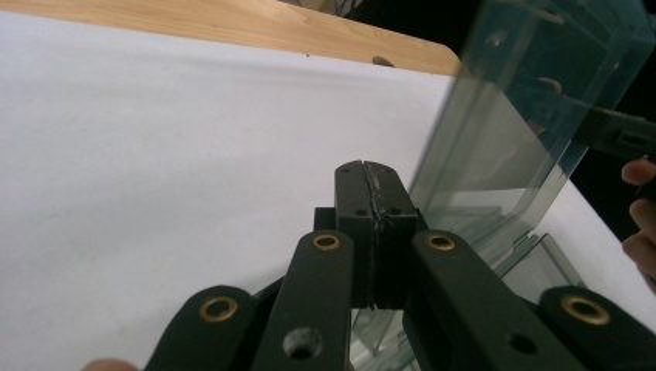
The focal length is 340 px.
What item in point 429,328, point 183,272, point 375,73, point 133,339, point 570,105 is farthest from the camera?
point 375,73

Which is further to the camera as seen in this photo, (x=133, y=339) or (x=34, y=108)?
(x=34, y=108)

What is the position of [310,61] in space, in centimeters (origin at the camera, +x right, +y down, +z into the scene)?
(-1.3, -9.9, 26.7)

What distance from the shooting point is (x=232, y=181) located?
16.8 cm

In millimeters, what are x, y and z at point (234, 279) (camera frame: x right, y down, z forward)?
(-39, 40, 143)

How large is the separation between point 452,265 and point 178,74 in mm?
177

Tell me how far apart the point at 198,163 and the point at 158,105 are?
0.120 feet

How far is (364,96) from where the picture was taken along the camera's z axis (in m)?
0.284

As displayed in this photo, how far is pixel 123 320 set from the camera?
0.114m

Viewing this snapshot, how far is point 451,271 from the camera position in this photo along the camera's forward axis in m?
0.064

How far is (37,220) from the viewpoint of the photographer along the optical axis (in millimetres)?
116

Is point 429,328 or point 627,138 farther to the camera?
point 627,138

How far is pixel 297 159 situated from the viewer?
0.201m

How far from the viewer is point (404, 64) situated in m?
0.428

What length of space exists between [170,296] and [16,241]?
52 mm

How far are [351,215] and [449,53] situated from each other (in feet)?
1.822

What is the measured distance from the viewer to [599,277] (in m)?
0.359
